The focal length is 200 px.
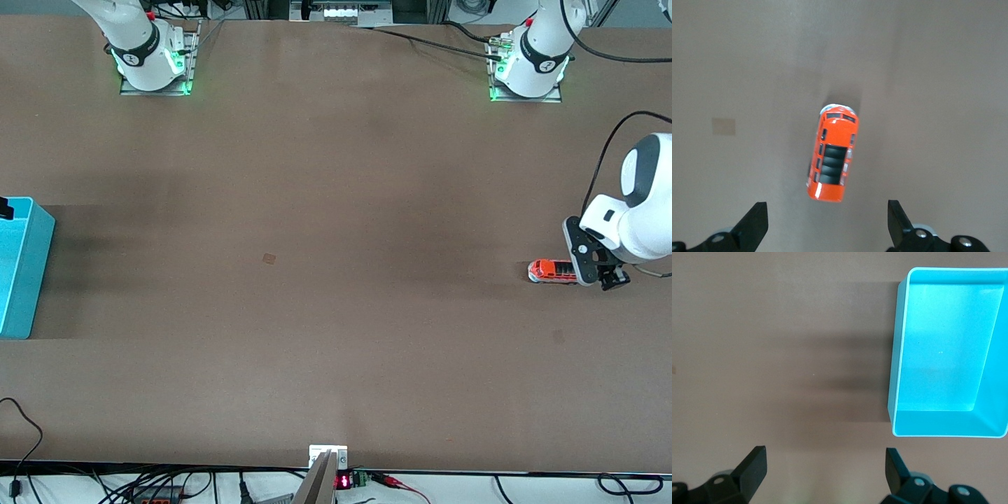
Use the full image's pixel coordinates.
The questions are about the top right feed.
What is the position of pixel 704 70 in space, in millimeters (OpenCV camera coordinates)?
(-169, -70, 248)

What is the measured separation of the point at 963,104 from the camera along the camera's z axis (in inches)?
11.91

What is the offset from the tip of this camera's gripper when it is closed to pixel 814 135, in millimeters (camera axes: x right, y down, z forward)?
(-27, -52, 120)

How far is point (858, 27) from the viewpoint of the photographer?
0.852 feet

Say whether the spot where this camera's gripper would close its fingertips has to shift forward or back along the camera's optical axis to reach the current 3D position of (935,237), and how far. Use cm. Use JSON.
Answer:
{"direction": "back", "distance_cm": 6.2}

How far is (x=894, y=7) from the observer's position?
0.260 m

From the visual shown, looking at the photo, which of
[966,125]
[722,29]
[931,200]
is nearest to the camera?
[722,29]

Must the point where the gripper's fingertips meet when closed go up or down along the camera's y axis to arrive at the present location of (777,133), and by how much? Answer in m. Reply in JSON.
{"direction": "up", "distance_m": 0.055}

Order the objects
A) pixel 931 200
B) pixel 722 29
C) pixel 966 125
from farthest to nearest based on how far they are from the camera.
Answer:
pixel 931 200
pixel 966 125
pixel 722 29

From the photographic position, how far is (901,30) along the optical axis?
0.267 m

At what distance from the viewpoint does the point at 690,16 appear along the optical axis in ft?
0.767

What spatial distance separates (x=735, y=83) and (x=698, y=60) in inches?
1.91

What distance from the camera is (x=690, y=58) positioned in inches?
9.58

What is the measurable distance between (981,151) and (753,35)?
0.373 meters

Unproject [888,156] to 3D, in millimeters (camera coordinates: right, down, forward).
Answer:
(71, 42, 306)

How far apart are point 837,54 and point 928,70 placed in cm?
12.9

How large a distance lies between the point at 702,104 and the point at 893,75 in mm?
253

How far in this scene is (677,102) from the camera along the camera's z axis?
25.2 cm

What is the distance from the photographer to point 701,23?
23.7 cm

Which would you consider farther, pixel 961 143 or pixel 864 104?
pixel 961 143

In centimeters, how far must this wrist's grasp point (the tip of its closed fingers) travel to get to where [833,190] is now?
9.6

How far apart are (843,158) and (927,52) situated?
0.607 feet

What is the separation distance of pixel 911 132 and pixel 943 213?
15.9 centimetres

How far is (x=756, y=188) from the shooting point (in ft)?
0.952

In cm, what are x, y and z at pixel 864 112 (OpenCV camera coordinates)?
(3.3, -2.3, 28.6)

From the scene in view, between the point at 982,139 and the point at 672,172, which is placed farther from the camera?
the point at 982,139

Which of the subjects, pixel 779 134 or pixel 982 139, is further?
pixel 982 139
